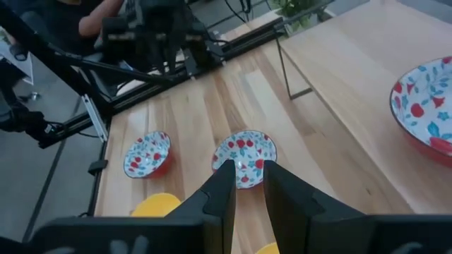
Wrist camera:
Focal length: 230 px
> Does reaching the top floral bowl seen at (421, 94) mean moving the hand left or right?
[A] right [B] left
A
> How much should the hand move up or down, in its own frame, to line up with the top floral bowl seen at (421, 94)?
Up by 8 millimetres.
> Along the tool's pointing axis, how far past the tip is the top floral bowl seen at (421, 94)?
[A] 129 millimetres [B] 220 millimetres
A
